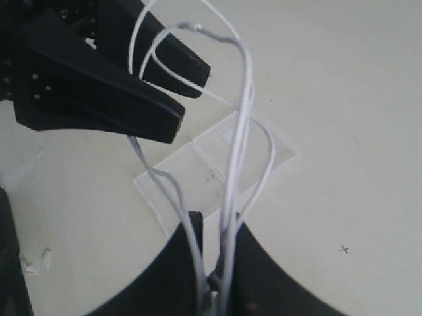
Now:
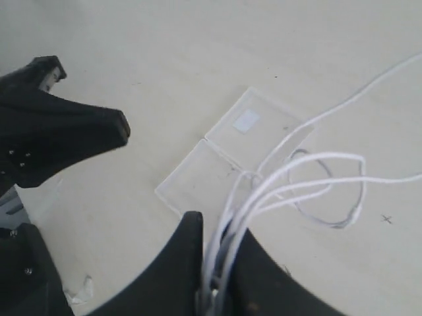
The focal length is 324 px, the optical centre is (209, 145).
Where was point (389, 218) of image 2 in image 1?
[346, 249]
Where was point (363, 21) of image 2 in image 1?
[358, 69]
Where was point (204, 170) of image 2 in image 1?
[186, 171]
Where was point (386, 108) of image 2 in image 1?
[363, 151]
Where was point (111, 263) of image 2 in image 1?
[74, 241]
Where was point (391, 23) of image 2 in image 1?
[383, 77]
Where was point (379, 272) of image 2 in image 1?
[327, 295]
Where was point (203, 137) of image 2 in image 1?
[191, 141]
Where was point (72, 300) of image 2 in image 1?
[26, 268]
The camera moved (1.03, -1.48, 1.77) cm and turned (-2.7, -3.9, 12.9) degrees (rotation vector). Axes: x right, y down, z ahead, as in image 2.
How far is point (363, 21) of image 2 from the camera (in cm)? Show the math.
Match in image 1: (358, 69)
Lens distortion: small
Corrected for the turn = (358, 69) rotated by (2.7, 3.9, -12.9) degrees = (364, 14)
Shift in y = 14 - 21 = -7 px, too small to triangulate
Depth: about 42.0 cm
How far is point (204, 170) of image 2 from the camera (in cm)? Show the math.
Match in image 1: (186, 171)
Lens distortion: small
Corrected for the turn = (186, 171) rotated by (2.7, 3.9, -12.9) degrees = (213, 158)
Shift in y = 158 - 170 = -12 px
Pixels from centre = 158 - 145 = 13 px
Depth = (focal length * move down - pixels from centre * move ahead) / shift = (324 * (-1.48) - 13 * 1.77) / (-12) = (-479.52 - 23.01) / (-12) = -502.53 / (-12) = 41.9 cm
